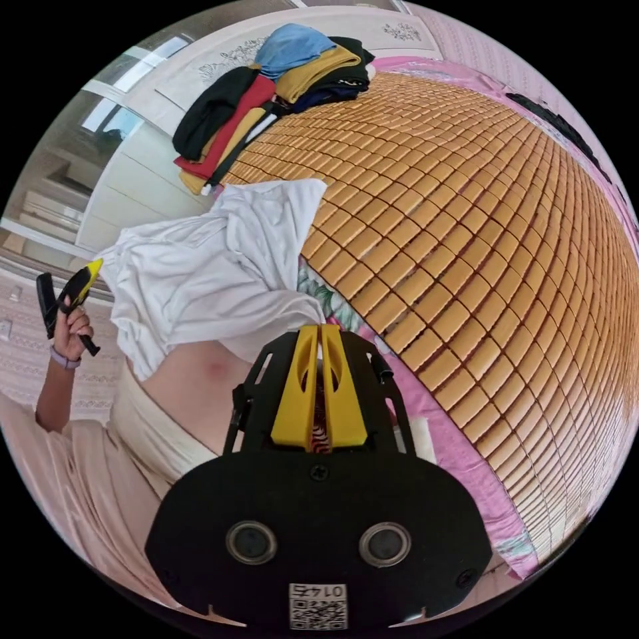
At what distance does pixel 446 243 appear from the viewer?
0.580 ft

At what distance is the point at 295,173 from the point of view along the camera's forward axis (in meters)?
0.286

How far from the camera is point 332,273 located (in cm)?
22.6

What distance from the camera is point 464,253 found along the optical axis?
167 mm

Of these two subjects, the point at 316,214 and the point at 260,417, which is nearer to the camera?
the point at 260,417

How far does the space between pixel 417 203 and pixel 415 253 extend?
3.11 inches

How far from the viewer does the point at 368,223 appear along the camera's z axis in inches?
8.50

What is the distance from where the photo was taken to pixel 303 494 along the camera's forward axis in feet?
0.125

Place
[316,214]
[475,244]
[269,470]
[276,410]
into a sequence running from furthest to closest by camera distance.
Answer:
[316,214] > [475,244] > [276,410] > [269,470]

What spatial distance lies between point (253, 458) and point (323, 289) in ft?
0.692

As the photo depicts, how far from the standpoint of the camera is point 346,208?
9.10 inches

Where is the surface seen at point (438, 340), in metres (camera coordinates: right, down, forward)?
(0.121, 0.015, 0.168)

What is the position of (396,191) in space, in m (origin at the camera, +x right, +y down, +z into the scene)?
(0.105, -0.184, 0.206)

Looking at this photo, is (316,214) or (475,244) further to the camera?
(316,214)

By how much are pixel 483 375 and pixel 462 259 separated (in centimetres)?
12.7

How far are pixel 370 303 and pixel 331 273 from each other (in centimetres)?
6.2

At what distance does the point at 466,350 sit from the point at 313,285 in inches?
7.78

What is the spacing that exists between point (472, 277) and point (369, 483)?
0.716 ft

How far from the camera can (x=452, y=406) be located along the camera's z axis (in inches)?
5.98

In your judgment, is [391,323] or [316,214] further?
[316,214]

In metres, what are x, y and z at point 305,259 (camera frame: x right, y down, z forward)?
(-0.020, -0.091, 0.247)

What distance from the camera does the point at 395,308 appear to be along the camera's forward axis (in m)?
0.191

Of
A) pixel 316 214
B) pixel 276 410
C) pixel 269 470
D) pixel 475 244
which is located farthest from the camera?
pixel 316 214
